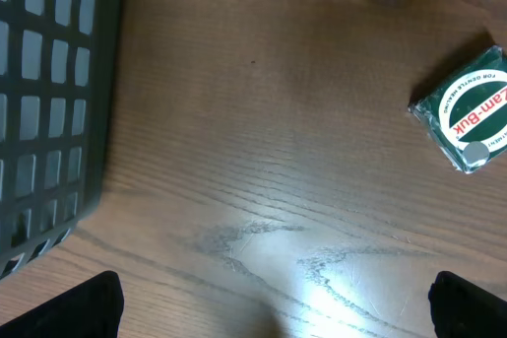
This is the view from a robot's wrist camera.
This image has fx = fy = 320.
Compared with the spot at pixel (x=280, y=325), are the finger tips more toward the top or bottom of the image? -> top
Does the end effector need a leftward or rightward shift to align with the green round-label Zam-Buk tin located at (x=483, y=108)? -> right
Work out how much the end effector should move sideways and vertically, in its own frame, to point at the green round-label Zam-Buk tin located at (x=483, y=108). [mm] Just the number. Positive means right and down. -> [143, -20]
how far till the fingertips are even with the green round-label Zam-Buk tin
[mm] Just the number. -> 143
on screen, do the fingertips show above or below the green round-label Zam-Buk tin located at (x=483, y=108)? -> below
